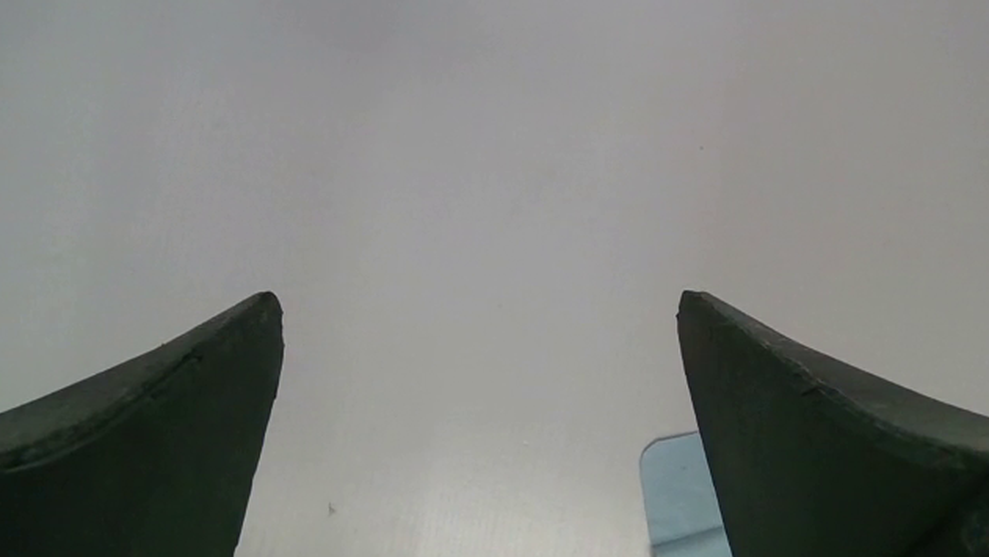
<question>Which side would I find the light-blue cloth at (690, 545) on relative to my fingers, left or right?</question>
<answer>I'd say right.</answer>
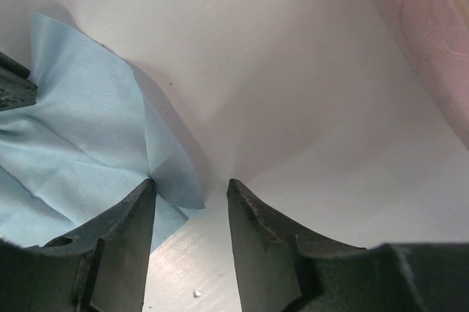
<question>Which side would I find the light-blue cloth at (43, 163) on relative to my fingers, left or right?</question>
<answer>I'd say left.</answer>
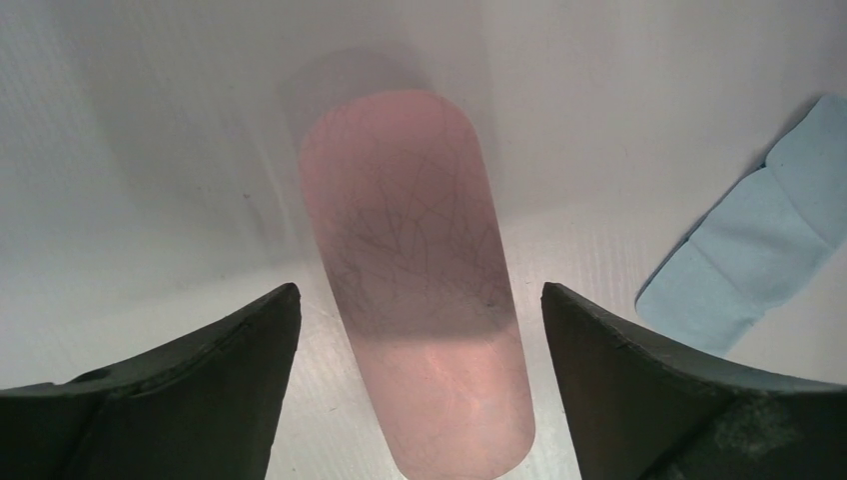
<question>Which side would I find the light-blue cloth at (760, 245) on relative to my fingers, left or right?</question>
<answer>I'd say right.</answer>
